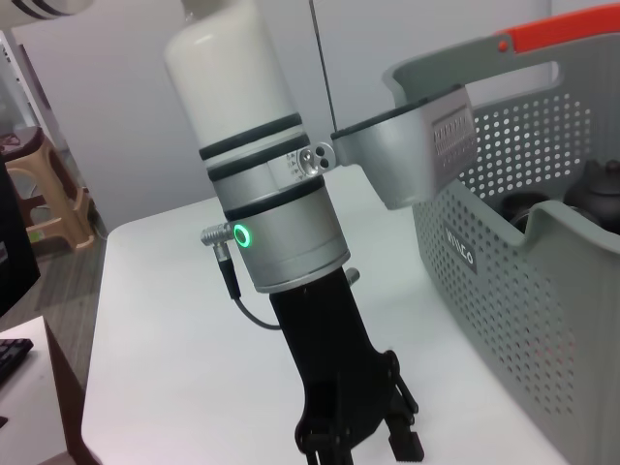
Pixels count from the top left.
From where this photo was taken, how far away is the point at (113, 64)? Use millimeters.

813

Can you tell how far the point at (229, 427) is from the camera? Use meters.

0.467

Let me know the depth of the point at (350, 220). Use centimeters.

70.0

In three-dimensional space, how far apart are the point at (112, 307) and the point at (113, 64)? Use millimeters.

359

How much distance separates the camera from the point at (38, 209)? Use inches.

96.8

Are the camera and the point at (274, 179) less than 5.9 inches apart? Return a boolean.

False

